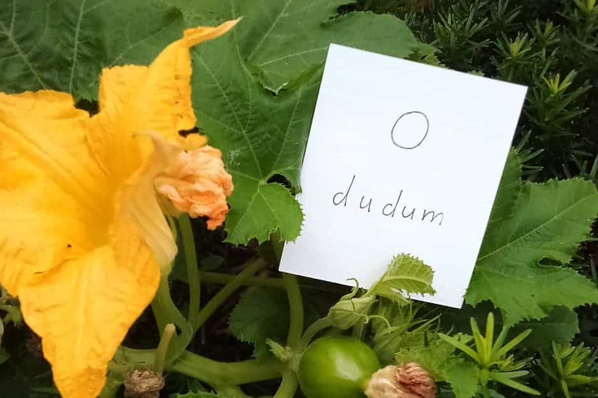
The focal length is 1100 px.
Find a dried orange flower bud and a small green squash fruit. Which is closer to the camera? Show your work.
Dried orange flower bud: pixel (197, 184), depth: about 43.5 cm
Small green squash fruit: pixel (337, 374), depth: about 49.5 cm
Comparison: 43.5 < 49.5
Closer to the camera: dried orange flower bud
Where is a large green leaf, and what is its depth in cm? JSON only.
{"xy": [537, 251], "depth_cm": 53.0}
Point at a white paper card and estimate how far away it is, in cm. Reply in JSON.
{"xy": [400, 170], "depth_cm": 52.2}
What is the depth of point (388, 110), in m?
0.516
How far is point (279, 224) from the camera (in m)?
0.491
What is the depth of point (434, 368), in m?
0.480
